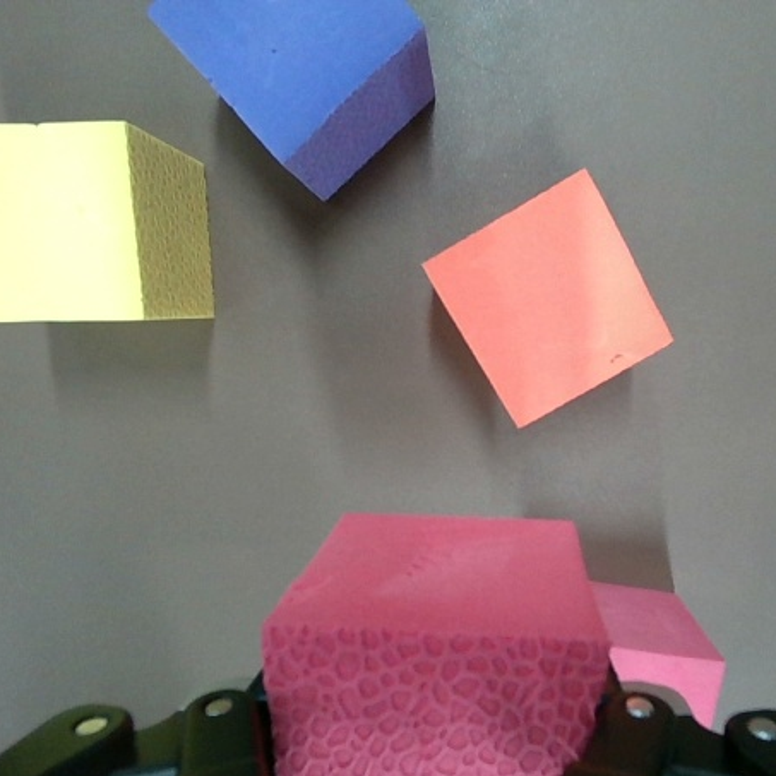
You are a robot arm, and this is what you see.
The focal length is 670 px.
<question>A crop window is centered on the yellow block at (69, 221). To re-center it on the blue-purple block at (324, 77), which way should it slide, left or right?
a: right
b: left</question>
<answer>a</answer>
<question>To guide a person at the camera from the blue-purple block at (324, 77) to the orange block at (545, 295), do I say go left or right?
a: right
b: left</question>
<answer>a</answer>
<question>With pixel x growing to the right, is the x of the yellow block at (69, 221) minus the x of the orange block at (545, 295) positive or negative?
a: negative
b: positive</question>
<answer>a</answer>
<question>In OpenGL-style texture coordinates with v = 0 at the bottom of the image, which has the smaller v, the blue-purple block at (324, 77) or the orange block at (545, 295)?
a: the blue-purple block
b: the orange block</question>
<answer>b</answer>
